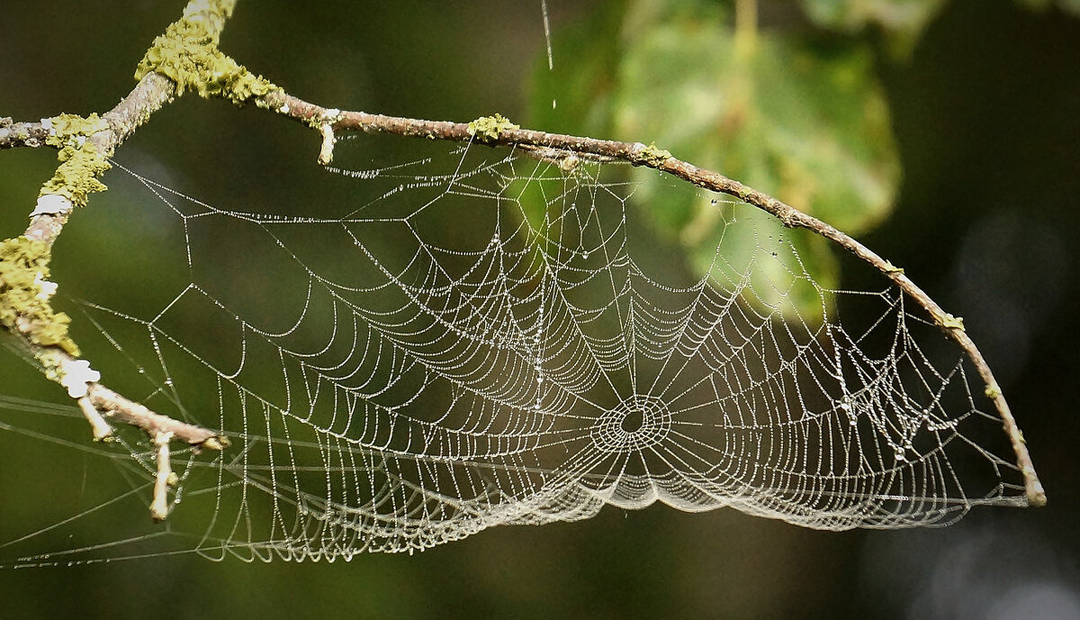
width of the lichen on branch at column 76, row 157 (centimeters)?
1.4 cm
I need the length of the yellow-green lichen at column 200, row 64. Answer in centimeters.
4.0 cm
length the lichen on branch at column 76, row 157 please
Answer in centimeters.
2.4 cm
